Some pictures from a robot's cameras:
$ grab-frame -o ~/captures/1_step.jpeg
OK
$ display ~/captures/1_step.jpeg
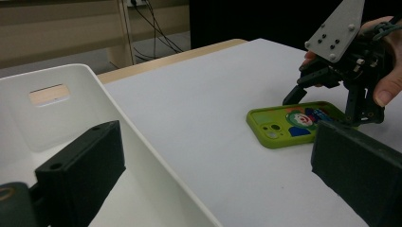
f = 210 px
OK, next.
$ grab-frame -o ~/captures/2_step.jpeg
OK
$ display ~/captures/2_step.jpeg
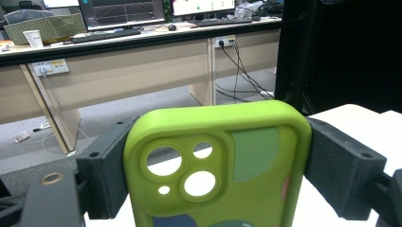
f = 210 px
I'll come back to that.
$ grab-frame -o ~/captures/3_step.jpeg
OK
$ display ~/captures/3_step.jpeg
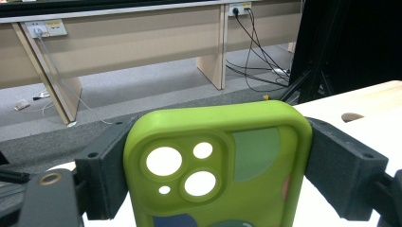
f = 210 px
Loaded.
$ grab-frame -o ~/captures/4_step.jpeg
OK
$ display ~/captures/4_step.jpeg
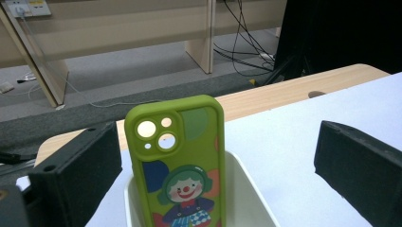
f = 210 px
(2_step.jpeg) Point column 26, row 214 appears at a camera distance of 48mm.
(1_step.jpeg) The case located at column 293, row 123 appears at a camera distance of 307mm.
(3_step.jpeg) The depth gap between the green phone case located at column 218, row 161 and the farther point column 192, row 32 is 1374mm.
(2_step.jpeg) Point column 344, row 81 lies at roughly 1206mm from the camera.
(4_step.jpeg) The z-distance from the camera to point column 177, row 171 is 168mm.
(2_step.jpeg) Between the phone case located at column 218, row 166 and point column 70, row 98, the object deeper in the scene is point column 70, row 98.
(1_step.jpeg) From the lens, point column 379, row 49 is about 234mm away.
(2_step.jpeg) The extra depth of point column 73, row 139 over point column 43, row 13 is 250mm.
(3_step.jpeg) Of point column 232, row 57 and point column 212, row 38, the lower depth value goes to point column 212, row 38.
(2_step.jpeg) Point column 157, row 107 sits 2124mm from the camera.
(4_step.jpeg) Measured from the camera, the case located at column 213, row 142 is 170mm away.
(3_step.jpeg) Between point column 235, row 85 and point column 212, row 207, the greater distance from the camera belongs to point column 235, row 85.
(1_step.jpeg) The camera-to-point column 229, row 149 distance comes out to 280mm.
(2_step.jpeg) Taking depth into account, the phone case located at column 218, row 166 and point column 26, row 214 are 61mm apart.
